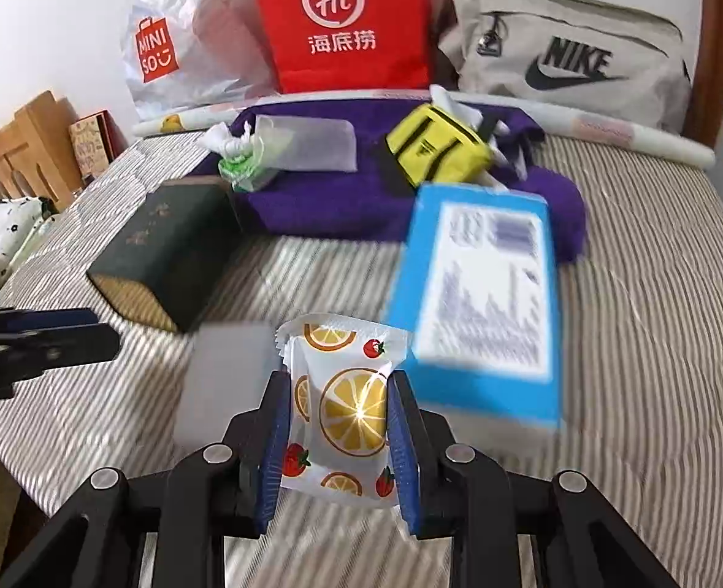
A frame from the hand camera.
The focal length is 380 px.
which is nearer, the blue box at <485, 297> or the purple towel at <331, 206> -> the blue box
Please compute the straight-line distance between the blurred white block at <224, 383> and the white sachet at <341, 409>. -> 10.9 cm
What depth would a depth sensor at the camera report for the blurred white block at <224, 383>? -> 20.1 cm
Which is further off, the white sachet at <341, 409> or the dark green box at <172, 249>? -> the dark green box
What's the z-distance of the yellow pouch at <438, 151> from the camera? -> 30.2 cm
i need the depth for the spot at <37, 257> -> 37.3 cm
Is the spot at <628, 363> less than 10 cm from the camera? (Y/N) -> N
